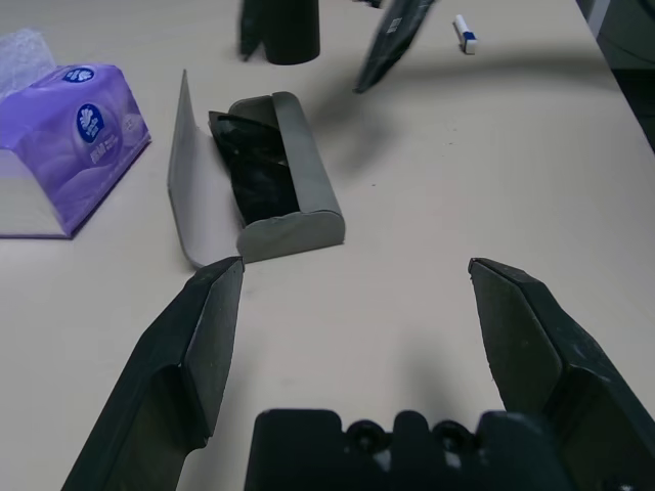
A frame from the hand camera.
**Question:** Camera distance of the white pen at 467,35, in millimeters?
**Answer:** Approximately 411 millimeters.

**Question:** the depth at pixel 377,165, in millimeters?
**Answer:** It's about 273 millimeters away.

**Question:** From the camera's point of view, which is nearer: pixel 338,23 or pixel 508,282?
**Answer:** Pixel 508,282, it seems.

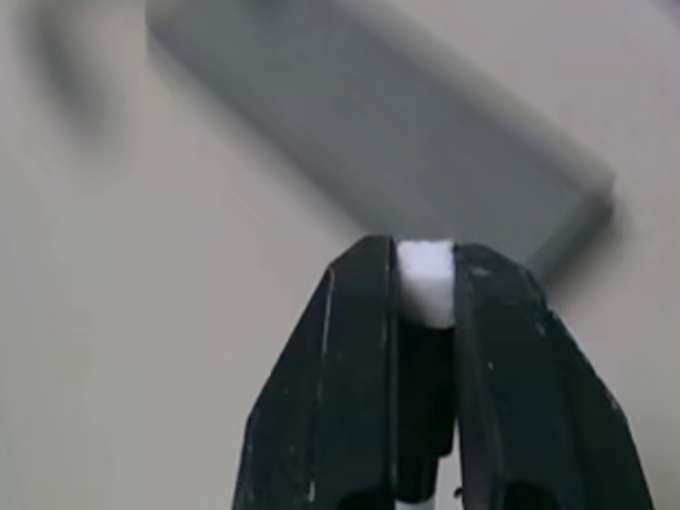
**Question:** Camera distance of pixel 568,289, in millimeters?
**Answer:** Approximately 262 millimeters.

**Question:** the depth at pixel 309,82, in millimeters?
**Answer:** It's about 269 millimeters away.

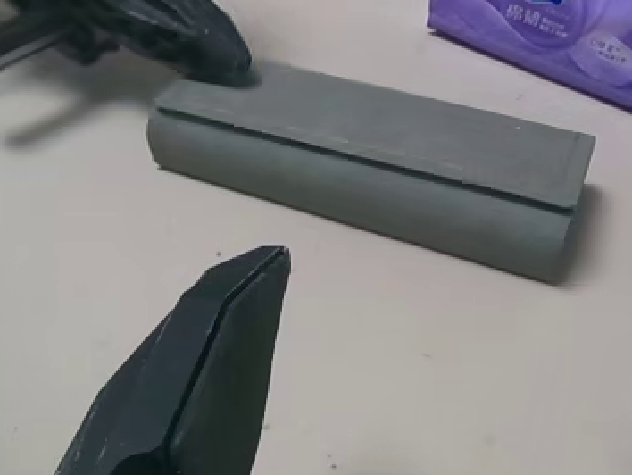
**Question:** Camera distance of pixel 536,59, in millimeters?
**Answer:** Approximately 318 millimeters.

**Question:** the depth at pixel 340,366, in millimeters?
**Answer:** It's about 199 millimeters away.

